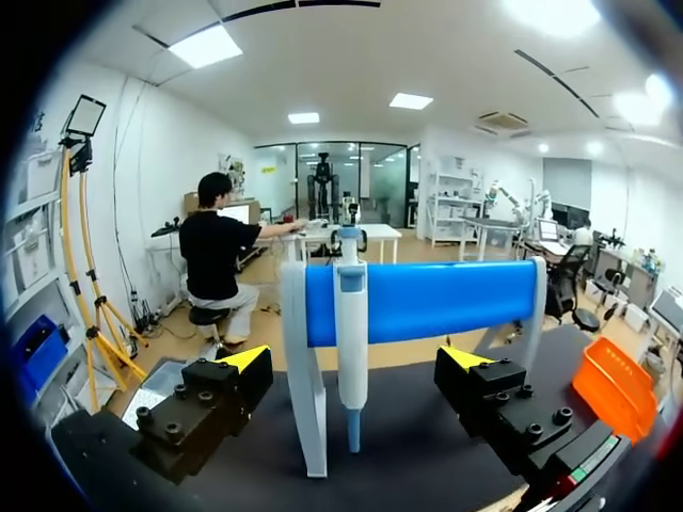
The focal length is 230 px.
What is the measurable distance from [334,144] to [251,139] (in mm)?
2127

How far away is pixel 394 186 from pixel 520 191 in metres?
3.328

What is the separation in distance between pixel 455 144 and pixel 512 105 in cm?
190.3

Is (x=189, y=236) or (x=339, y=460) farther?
(x=189, y=236)

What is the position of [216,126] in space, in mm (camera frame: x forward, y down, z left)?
(2840, -2462, 2382)

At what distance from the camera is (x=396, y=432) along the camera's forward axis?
276 millimetres

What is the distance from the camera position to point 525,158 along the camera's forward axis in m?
3.951

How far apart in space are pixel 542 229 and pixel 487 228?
959mm

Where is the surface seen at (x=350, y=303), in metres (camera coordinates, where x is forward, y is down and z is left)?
(0.157, 0.025, 0.002)

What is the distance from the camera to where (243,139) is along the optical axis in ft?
13.492

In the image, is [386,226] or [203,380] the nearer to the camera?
[203,380]

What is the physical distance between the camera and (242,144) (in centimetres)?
410.2

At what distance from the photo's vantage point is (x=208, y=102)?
222.5 centimetres

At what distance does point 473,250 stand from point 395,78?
10.947 feet

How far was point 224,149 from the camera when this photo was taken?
3.343 meters

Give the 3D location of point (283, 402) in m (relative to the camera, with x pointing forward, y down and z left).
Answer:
(0.327, 0.233, 0.119)

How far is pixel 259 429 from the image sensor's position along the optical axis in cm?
26.7

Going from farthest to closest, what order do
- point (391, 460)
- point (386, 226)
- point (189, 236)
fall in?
point (386, 226), point (189, 236), point (391, 460)

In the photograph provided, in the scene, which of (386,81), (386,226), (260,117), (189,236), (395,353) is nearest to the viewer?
(189,236)

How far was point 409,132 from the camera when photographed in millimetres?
4629

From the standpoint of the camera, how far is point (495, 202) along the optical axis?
236.8 cm

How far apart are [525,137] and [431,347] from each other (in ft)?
13.973

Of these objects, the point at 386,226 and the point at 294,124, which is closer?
the point at 386,226
